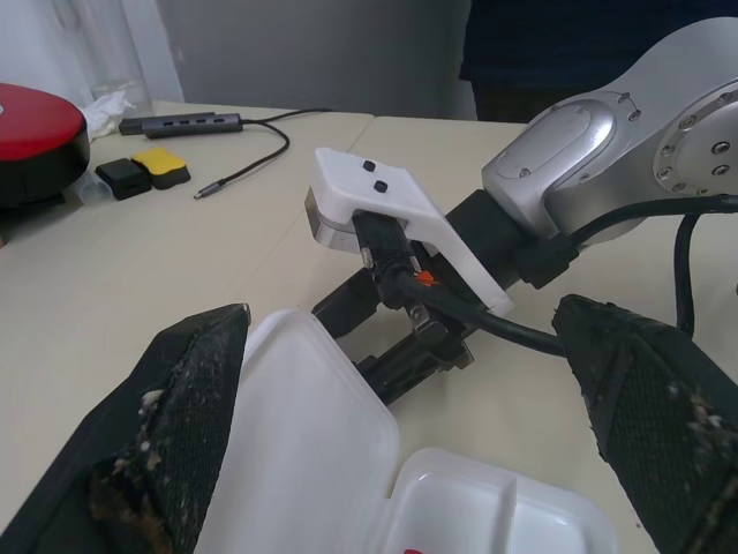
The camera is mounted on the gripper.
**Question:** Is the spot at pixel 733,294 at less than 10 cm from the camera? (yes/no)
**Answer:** no

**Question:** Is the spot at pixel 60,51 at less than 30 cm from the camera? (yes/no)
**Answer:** no

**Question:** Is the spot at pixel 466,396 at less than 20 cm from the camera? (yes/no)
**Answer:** no

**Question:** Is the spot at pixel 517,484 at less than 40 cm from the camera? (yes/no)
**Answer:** yes

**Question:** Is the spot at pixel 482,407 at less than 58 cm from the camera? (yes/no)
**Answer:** yes

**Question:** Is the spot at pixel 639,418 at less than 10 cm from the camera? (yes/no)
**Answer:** yes

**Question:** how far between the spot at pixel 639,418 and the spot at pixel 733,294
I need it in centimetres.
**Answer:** 27.8 cm

